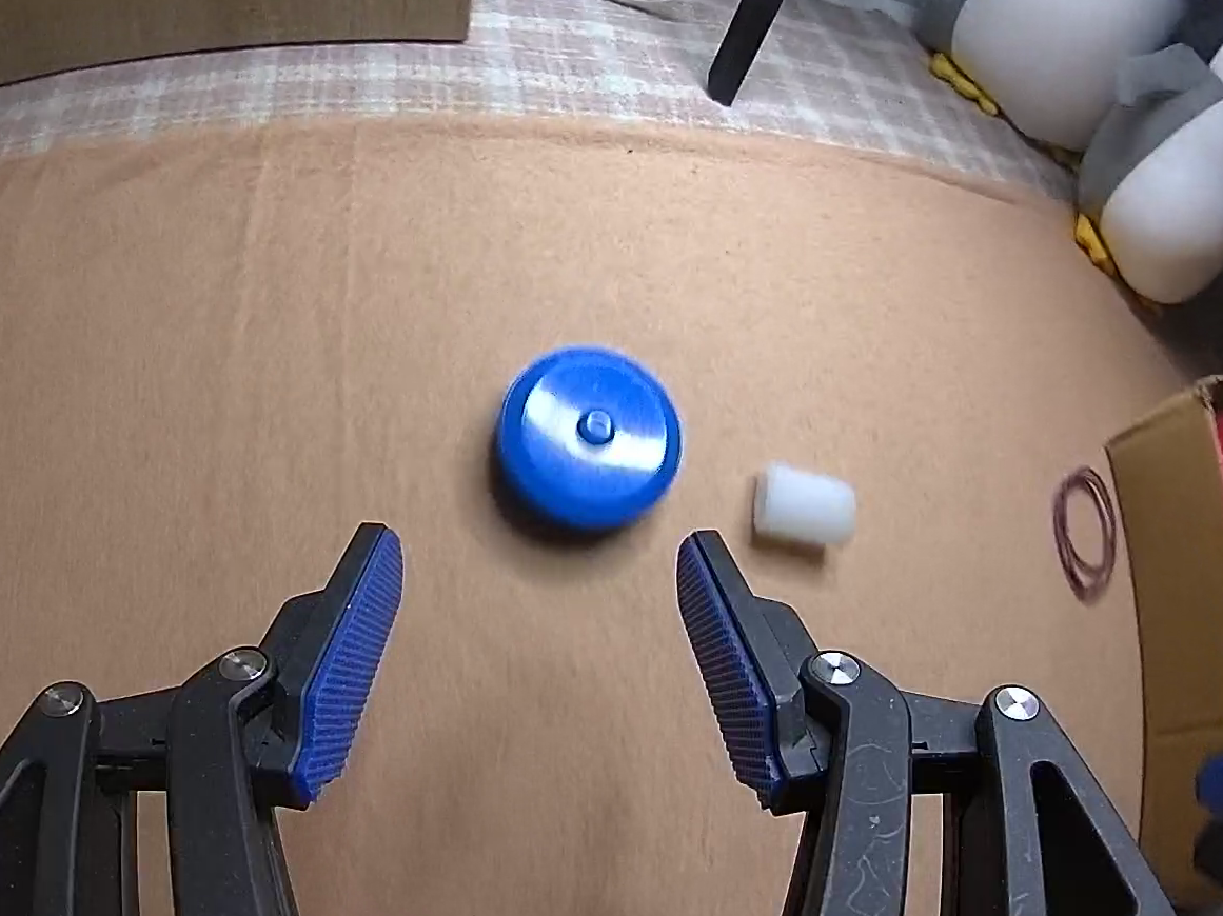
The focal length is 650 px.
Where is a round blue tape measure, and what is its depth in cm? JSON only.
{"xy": [586, 432], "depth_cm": 17.0}
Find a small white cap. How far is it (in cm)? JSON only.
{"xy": [802, 508], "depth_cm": 17.4}
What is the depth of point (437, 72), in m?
0.242
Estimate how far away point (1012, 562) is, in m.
0.191
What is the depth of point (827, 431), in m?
0.199
